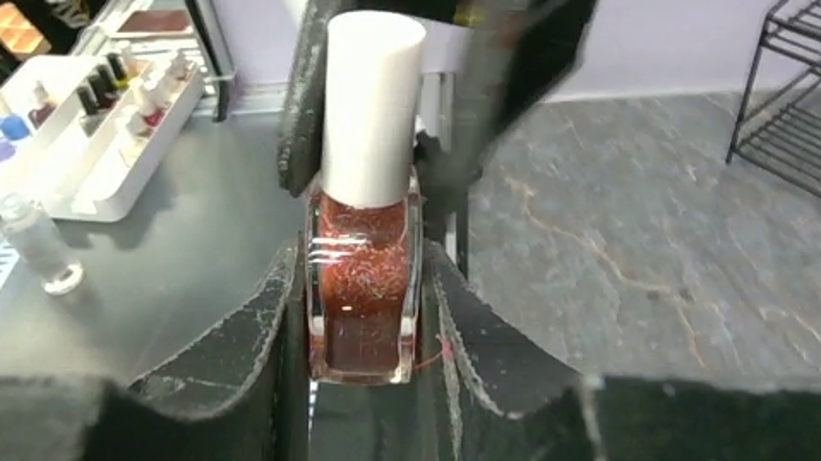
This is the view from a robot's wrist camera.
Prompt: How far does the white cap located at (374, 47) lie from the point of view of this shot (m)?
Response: 0.100 m

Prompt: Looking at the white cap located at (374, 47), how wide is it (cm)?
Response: 1.5 cm

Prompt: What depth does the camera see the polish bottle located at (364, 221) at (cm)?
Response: 11.4 cm

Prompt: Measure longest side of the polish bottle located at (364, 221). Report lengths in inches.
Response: 2.6 in

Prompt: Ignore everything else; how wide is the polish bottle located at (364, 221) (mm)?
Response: 19 mm

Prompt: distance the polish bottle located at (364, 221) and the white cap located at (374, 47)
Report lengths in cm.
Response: 3.1 cm

